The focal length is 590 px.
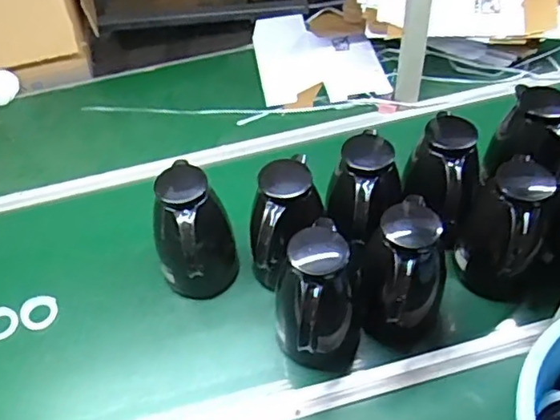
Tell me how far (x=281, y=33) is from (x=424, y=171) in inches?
20.84

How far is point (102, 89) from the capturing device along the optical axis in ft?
4.536

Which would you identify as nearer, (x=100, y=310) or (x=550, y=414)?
(x=550, y=414)

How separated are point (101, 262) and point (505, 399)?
688 millimetres

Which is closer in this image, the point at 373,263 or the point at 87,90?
the point at 373,263

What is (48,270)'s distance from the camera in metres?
1.012

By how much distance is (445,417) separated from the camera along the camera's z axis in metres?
0.839

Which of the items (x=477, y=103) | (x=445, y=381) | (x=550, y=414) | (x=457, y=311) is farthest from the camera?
(x=477, y=103)

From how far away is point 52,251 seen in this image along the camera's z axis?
40.65 inches

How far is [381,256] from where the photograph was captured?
939 millimetres

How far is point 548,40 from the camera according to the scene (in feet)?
4.364

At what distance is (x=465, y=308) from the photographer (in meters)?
0.976

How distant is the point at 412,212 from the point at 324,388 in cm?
28.4

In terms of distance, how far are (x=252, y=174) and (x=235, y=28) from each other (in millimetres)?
1515

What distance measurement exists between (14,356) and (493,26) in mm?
1119

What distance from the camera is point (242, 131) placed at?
131.0 cm

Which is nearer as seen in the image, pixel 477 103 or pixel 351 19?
pixel 477 103

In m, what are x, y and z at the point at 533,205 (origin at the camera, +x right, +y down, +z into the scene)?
(0.358, -0.006, 0.839)

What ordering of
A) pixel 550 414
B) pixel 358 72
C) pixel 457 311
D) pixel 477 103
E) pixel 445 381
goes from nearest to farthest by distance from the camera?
pixel 550 414 < pixel 445 381 < pixel 457 311 < pixel 477 103 < pixel 358 72

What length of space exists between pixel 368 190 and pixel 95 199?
532 millimetres

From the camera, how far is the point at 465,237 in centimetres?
95.2

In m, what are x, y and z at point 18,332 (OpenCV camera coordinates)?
(-0.427, 0.200, 0.954)

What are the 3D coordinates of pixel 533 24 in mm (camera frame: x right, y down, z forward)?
(533, -390, 1249)
